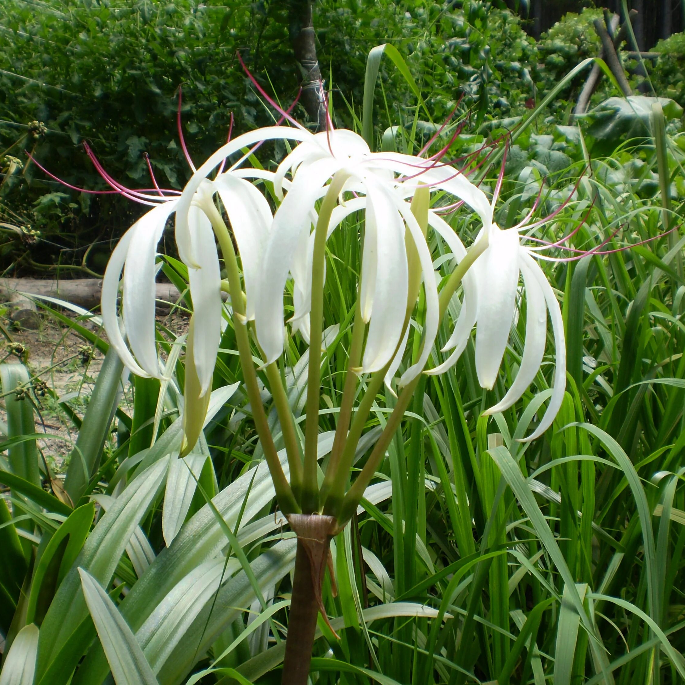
The distance between the lens and the fallen log located at column 35, row 287 is 82.4 inches.
The distance from the camera to the white flower petal located at column 286, row 252 is 14.9 inches.
